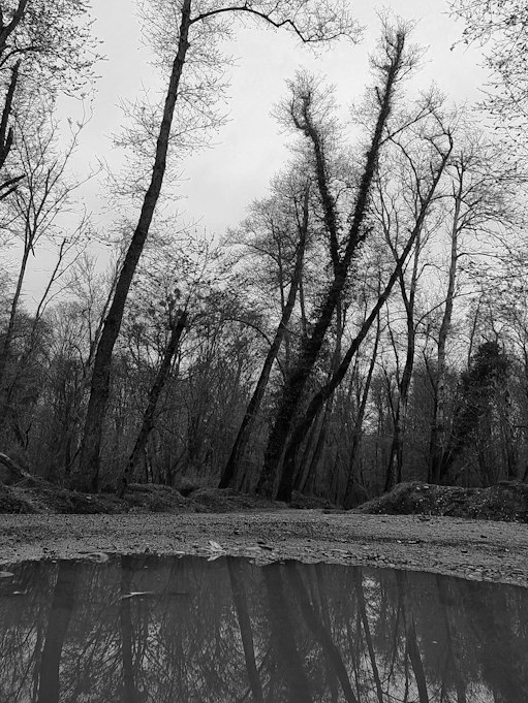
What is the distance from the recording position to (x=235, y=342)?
94.3 ft

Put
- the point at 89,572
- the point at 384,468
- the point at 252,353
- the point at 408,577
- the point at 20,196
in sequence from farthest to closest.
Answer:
the point at 384,468 → the point at 252,353 → the point at 20,196 → the point at 408,577 → the point at 89,572

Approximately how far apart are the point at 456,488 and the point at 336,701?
11.5 metres

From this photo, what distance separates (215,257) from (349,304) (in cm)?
550

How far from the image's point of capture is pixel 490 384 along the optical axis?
2595 cm

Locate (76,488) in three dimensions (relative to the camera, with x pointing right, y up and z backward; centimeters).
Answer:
(-379, -265, -1334)

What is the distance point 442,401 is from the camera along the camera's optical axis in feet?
115

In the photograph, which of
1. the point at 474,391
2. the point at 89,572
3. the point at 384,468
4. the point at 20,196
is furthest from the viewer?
the point at 384,468

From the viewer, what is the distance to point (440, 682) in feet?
11.7

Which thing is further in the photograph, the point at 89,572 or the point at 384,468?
the point at 384,468

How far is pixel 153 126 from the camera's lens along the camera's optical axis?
14.3 meters

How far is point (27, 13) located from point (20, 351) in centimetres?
1761

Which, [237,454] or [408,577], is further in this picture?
[237,454]

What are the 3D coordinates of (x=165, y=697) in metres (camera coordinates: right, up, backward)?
(-0.44, -1.49, -3.09)

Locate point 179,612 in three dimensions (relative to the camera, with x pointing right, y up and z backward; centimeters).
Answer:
(-57, -166, -450)

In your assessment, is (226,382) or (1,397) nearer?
(1,397)

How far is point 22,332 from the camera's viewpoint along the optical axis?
83.1 ft

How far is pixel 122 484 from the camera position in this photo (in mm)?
13305

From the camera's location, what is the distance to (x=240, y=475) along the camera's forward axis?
33755mm

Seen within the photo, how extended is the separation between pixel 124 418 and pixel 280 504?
14.3m

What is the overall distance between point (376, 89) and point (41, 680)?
1866 centimetres

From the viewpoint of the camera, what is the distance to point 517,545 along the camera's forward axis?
28.9 ft

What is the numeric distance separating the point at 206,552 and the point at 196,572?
1.08 meters
